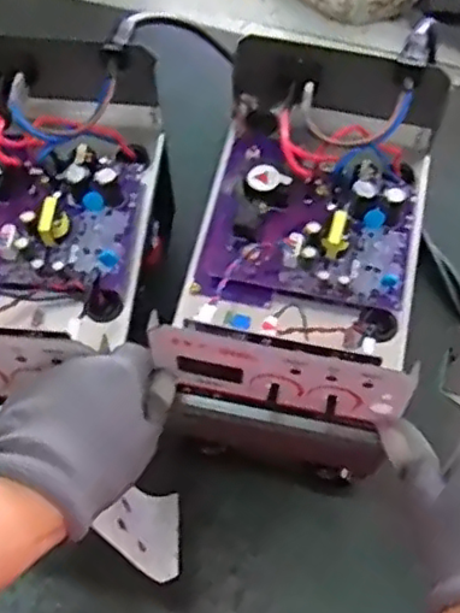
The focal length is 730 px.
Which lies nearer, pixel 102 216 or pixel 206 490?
pixel 102 216

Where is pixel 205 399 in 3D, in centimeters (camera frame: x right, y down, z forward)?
(-1.6, 6.1, 47.5)

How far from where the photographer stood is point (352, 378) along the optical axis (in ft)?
1.29

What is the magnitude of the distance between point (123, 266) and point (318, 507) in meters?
0.23

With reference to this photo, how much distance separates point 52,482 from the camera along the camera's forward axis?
357 mm

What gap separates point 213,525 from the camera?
0.55 meters

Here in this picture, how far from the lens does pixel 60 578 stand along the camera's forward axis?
1.727ft

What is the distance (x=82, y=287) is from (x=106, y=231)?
45 millimetres

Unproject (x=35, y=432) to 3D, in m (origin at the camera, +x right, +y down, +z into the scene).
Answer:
(-0.096, 0.063, 0.364)

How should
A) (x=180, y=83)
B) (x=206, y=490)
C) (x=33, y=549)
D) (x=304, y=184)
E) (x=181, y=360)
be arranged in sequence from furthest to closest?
(x=180, y=83)
(x=206, y=490)
(x=304, y=184)
(x=181, y=360)
(x=33, y=549)

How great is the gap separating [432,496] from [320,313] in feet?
0.45

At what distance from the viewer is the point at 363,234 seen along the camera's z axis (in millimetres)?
483

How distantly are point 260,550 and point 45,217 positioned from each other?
28.2cm

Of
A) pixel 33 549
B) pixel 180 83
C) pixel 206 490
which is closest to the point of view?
pixel 33 549

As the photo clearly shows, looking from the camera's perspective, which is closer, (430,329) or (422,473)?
(422,473)

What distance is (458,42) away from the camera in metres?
0.76

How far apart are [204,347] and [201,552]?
20.9cm

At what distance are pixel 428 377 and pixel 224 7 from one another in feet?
1.54

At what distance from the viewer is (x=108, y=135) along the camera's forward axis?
52.1cm

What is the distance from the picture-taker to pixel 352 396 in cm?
41.8

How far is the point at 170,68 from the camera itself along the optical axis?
73.5cm

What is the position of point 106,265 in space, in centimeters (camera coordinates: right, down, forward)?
(-8.0, -2.7, 47.9)

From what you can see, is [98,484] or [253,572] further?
[253,572]
